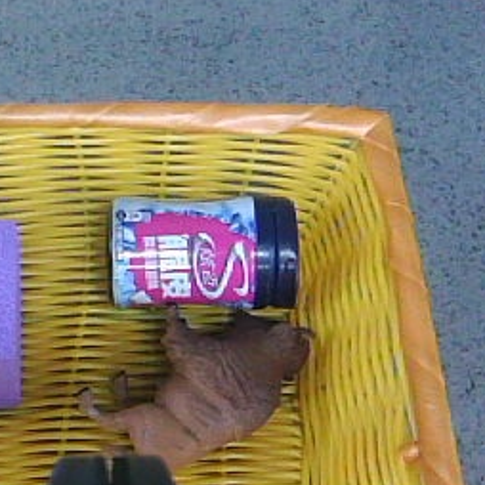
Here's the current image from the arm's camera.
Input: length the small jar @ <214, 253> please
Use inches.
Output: Roughly 3.0 inches at its longest.
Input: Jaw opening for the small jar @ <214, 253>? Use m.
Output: Around 0.043 metres, I'd say.
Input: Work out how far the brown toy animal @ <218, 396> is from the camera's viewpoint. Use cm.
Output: It's 37.0 centimetres away.
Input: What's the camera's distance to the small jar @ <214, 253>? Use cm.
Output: The small jar @ <214, 253> sits about 38.7 centimetres away.
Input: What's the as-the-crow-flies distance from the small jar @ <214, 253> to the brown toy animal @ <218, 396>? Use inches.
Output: 2.3 inches
